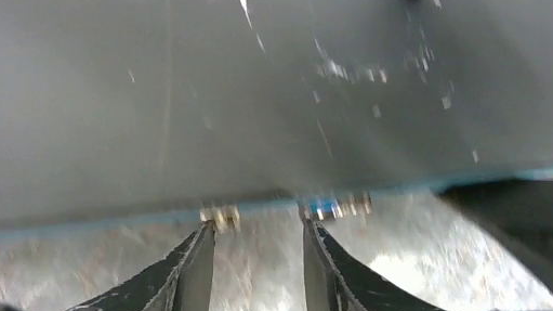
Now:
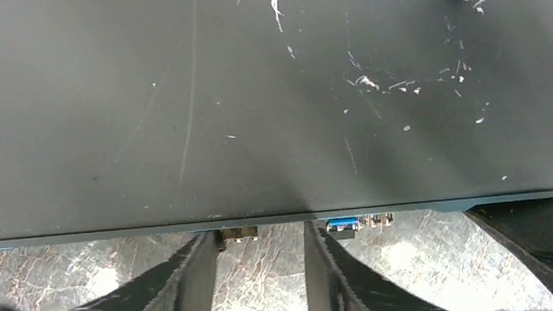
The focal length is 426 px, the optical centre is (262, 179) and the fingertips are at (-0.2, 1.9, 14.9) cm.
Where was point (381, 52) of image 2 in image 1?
[347, 44]
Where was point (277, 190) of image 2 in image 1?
[256, 174]
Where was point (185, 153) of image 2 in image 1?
[165, 141]
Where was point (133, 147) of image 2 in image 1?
[113, 137]
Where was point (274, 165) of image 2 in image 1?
[251, 151]
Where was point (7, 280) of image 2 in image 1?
out of view
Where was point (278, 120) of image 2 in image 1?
[253, 109]
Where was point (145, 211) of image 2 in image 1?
[126, 197]
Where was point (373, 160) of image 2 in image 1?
[347, 144]
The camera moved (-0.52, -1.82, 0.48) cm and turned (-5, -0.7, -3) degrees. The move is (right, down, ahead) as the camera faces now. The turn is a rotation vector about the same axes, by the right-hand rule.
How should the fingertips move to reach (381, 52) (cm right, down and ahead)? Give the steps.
Match in image 1: (347, 44)
Lens distortion: small
Corrected for the turn = (347, 44) rotated by (5, 0.7, 3) degrees = (363, 6)
Parallax in y = 6 - 52 = -46 px
Pixels from centre = 6 - 179 = -173 px
Depth = (focal length · move down - pixels from centre · move ahead) / parallax = (426 · (-1.82) - (-173) · 0.48) / (-46) = (-775.32 - (-83.04)) / (-46) = -692.28 / (-46) = 15.0 cm
Right of the camera = (x - centre x) · depth / focal length = (381 - 262) · 15.0 / 426 = 4.2 cm
Down from the camera = (y - centre y) · depth / focal length = (52 - 179) · 15.0 / 426 = -4.5 cm
Offset = (right, down, depth) - fingertips = (4.2, -4.5, 15.0) - (-0.2, 1.9, 14.9) = (4.4, -6.4, 0.1) cm
Would closing now pinch that exact spot? no
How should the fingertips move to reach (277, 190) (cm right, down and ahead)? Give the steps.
Match in image 1: (256, 174)
Lens distortion: small
Corrected for the turn = (256, 174) rotated by (5, 0.7, 3) degrees = (262, 137)
Parallax in y = 137 - 190 = -53 px
Pixels from centre = 137 - 179 = -42 px
Depth = (focal length · move down - pixels from centre · move ahead) / parallax = (426 · (-1.82) - (-42) · 0.48) / (-53) = (-775.32 - (-20.16)) / (-53) = -755.16 / (-53) = 14.2 cm
Right of the camera = (x - centre x) · depth / focal length = (277 - 262) · 14.2 / 426 = 0.5 cm
Down from the camera = (y - centre y) · depth / focal length = (190 - 179) · 14.2 / 426 = 0.4 cm
Offset = (right, down, depth) - fingertips = (0.5, 0.4, 14.2) - (-0.2, 1.9, 14.9) = (0.7, -1.5, -0.7) cm
Would closing now pinch that exact spot? maybe
